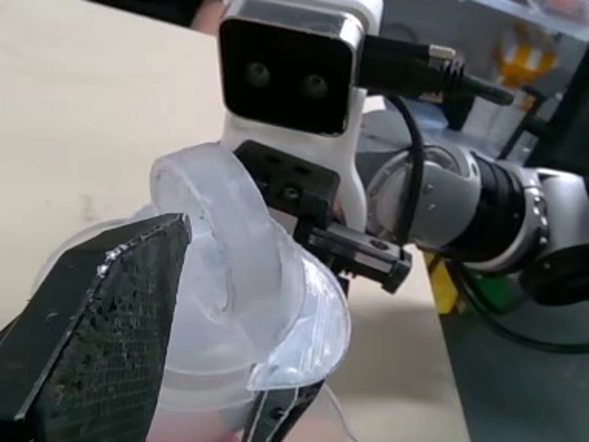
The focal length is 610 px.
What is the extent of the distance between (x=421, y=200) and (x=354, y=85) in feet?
0.40

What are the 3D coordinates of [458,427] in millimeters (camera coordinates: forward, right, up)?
(338, 92, -115)

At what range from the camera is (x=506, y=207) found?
0.32m

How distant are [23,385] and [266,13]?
139mm

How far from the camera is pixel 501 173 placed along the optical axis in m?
0.33

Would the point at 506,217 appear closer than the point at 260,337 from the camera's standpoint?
No

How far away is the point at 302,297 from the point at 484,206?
0.20m

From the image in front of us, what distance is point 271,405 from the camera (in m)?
0.15

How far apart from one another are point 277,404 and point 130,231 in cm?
7.3

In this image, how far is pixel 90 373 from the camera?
70 millimetres

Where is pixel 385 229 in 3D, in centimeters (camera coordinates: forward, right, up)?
(30.5, 4.6, -0.4)

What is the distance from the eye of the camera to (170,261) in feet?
0.32

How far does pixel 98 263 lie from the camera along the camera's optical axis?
76 millimetres

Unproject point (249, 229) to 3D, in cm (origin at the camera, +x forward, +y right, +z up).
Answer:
(13.2, -0.9, -0.2)

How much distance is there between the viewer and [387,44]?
0.610 feet

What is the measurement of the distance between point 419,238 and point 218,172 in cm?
20.0

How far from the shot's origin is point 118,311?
0.08 meters

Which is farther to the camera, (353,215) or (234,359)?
(353,215)

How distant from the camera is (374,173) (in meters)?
0.30

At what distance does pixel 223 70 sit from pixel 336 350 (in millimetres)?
98

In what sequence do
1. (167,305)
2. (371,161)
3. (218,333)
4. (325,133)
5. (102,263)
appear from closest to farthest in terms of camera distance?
(102,263), (167,305), (218,333), (325,133), (371,161)

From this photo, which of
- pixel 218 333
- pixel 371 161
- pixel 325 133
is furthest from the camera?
pixel 371 161

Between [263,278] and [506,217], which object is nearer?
[263,278]
